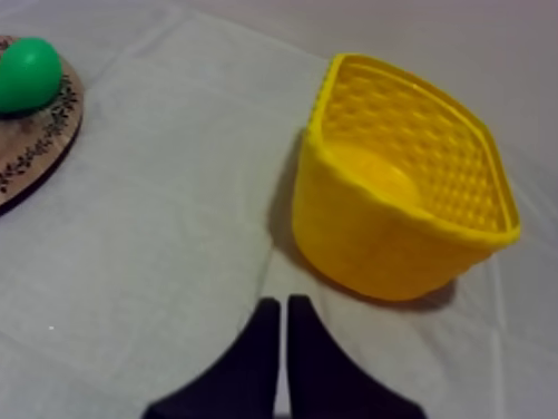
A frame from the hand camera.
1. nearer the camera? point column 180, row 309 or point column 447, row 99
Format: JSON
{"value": "point column 180, row 309"}
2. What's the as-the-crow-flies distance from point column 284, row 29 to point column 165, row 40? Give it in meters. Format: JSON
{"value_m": 0.183}
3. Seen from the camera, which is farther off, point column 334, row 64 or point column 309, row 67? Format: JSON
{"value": "point column 309, row 67"}
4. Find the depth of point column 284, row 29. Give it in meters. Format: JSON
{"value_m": 0.596}
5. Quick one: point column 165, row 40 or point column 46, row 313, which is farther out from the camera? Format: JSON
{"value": "point column 165, row 40"}
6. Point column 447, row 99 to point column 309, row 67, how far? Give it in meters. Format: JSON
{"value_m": 0.225}
